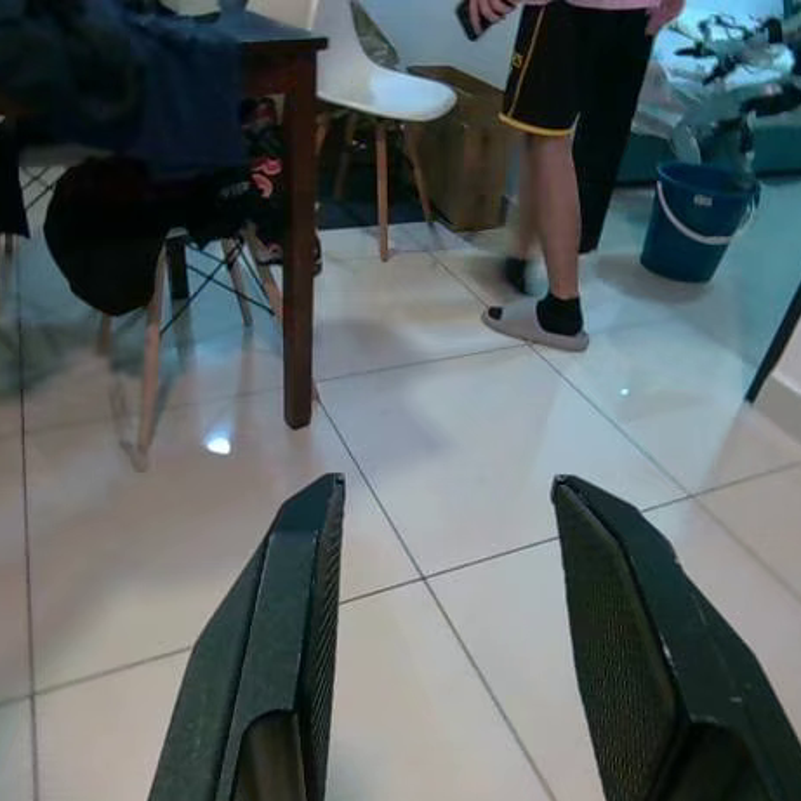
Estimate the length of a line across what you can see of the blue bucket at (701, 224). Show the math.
Actual size ≈ 22.0 cm
Edge pixels: (651, 213), (737, 232)
Size in the image = √((737 − 651)² + (232 − 213)²) = 88 px
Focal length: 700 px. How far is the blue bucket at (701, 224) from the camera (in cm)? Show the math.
Distance = focal length × actual size ÷ size in the image = 700 × 22.0 ÷ 88 = 175.0 cm
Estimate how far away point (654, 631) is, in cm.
7.4
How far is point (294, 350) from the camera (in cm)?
116.3
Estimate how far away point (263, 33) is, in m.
0.872
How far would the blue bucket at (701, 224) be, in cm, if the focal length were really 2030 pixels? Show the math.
Distance = focal length × actual size ÷ size in the image = 2030 × 22.0 ÷ 88 = 507.5 cm
